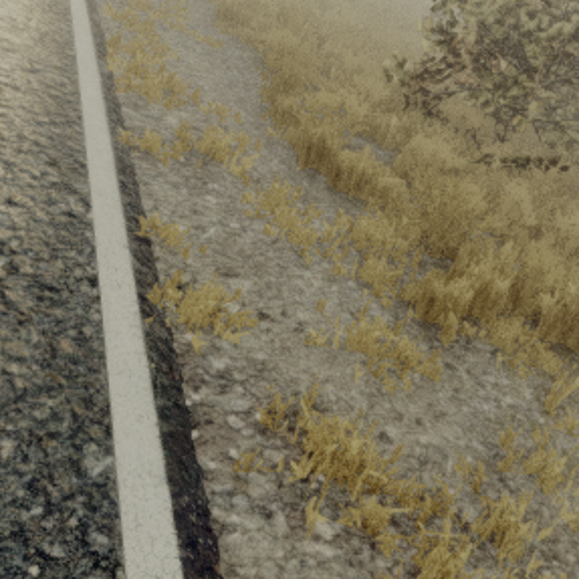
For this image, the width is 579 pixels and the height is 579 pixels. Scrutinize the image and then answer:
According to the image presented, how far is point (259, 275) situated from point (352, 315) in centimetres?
60

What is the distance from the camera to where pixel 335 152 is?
538 cm

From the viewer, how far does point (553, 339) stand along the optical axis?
14.6 ft

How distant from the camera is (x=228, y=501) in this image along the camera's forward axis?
2.60 metres

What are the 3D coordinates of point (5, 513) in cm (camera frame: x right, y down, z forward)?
(-80, 62, 217)

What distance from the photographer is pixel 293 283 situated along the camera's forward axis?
4.02 m

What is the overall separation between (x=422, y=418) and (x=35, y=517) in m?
1.84

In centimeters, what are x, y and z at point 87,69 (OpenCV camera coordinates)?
(-166, -186, 543)

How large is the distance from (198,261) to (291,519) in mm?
1665

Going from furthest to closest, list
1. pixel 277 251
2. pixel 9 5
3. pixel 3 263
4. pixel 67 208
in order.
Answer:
pixel 9 5 > pixel 277 251 > pixel 67 208 > pixel 3 263

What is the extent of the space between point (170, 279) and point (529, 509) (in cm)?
210

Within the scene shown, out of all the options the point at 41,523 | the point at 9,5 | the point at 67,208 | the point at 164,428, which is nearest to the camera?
the point at 41,523

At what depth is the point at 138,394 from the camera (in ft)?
8.93

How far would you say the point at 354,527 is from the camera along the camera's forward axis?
272cm

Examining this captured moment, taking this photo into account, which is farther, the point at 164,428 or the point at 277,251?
the point at 277,251

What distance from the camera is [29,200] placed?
3.53 meters

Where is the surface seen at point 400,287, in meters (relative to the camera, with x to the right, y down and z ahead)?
(0.77, -0.03, 4.40)

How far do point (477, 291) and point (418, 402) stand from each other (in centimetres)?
113

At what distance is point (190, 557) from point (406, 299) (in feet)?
7.72

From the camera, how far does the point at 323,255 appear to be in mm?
4396

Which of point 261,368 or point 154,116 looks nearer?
point 261,368

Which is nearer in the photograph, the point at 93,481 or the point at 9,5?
the point at 93,481

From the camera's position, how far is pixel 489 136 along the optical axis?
8.35 m
